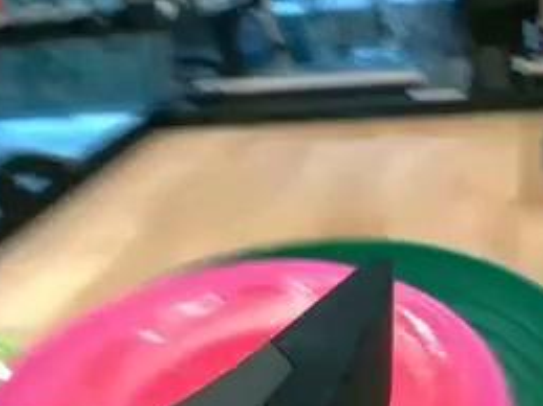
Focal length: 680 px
Operator: Give the depth of pixel (x=518, y=65) relative to the camera. Tell me briefly.
Robot: 63.0 cm, roughly.
Operator: Give the depth of pixel (x=439, y=348) relative to the camera. Tell me briefly.
Robot: 26.8 cm, roughly.
Operator: Give the depth of pixel (x=17, y=137) relative to the camera. Tell me briefly.
Robot: 361.4 cm, roughly.
